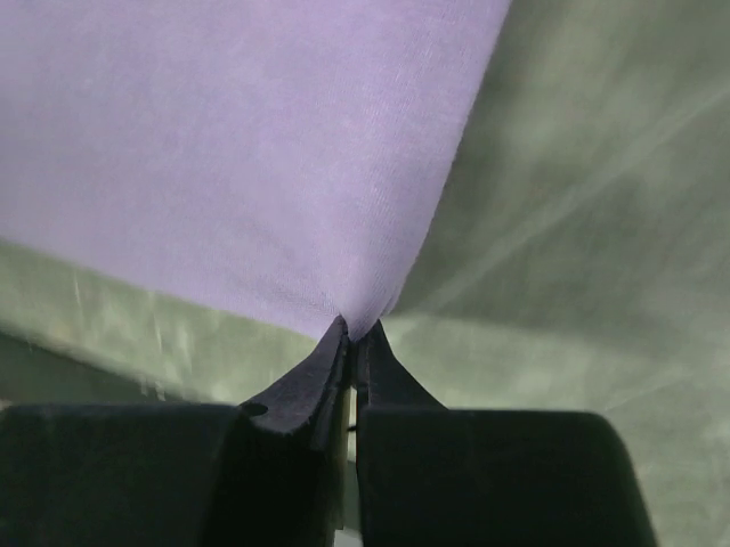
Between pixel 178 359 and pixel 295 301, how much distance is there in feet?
0.383

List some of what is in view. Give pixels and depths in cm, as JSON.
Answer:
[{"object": "cloth", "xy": [241, 160], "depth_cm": 12.2}]

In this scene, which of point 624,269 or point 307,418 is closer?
point 307,418

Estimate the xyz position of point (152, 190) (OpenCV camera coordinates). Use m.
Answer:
(-0.070, -0.025, 0.140)

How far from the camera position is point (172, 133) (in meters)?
0.122

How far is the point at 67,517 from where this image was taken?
0.029 meters

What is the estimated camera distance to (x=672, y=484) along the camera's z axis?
0.637 ft

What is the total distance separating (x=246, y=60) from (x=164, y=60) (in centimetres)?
2.3

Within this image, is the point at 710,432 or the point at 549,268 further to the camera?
the point at 710,432

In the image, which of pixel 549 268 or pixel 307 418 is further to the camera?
pixel 549 268

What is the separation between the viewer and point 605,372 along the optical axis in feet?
0.515

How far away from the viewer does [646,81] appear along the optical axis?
0.308ft

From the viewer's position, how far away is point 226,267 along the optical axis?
0.515ft

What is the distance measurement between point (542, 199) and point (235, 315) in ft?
0.439

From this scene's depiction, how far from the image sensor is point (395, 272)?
13.7 cm

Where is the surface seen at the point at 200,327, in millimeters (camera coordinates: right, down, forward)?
(-81, 26, 208)

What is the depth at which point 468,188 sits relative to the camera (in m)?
0.122

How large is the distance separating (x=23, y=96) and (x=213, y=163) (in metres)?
0.060
